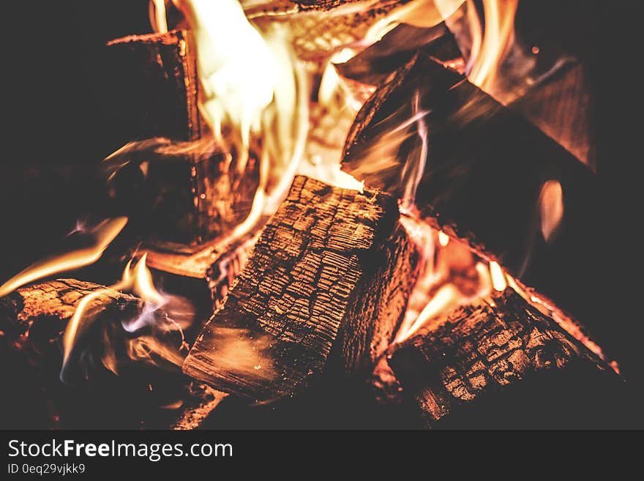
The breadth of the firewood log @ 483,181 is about 96 mm.
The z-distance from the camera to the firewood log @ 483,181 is 301 mm.
